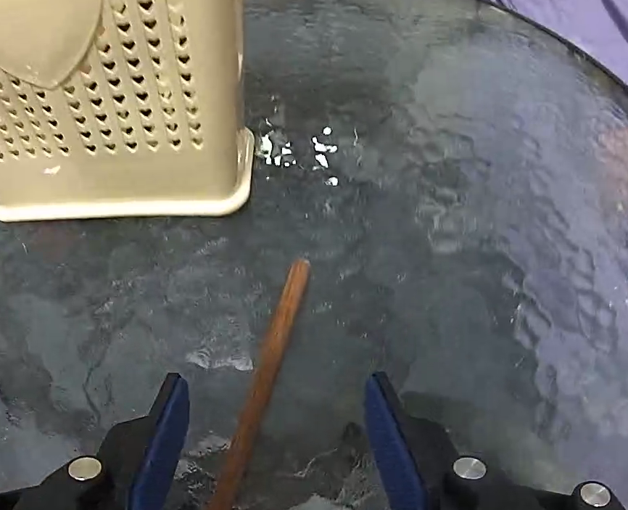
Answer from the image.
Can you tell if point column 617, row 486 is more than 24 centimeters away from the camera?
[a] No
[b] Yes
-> a
